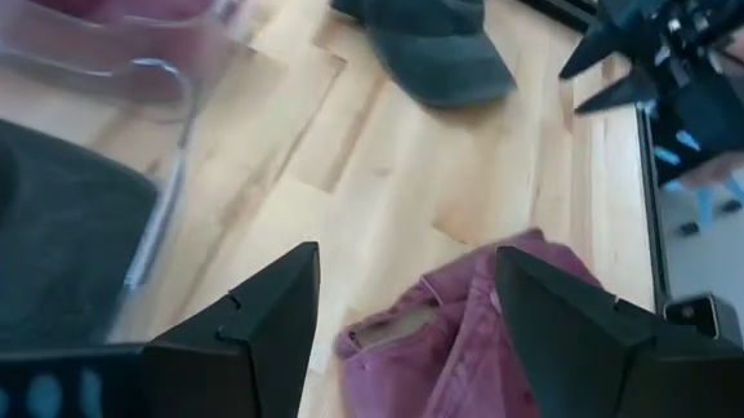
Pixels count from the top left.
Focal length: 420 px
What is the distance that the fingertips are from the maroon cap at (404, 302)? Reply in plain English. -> From the fingertips, the distance to the maroon cap at (404, 302) comes to 0.205 metres.
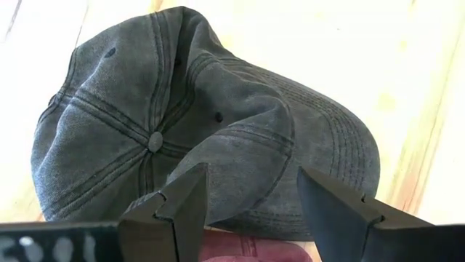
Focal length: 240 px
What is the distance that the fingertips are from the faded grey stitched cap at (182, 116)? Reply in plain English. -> From the fingertips, the distance to the faded grey stitched cap at (182, 116) comes to 0.087 metres.
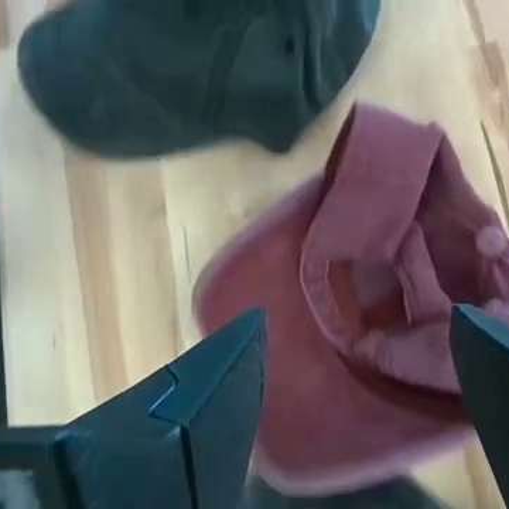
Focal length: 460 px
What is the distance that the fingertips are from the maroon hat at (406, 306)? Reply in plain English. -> From the fingertips, the distance to the maroon hat at (406, 306) comes to 0.161 metres.
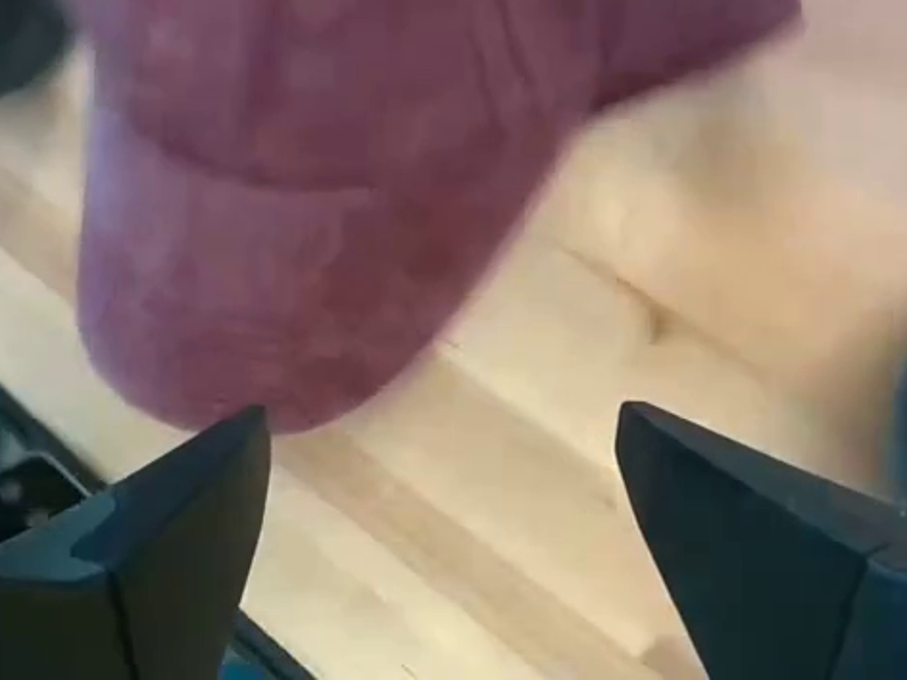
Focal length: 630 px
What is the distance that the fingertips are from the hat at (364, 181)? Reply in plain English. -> From the fingertips, the distance to the hat at (364, 181) comes to 0.083 metres.
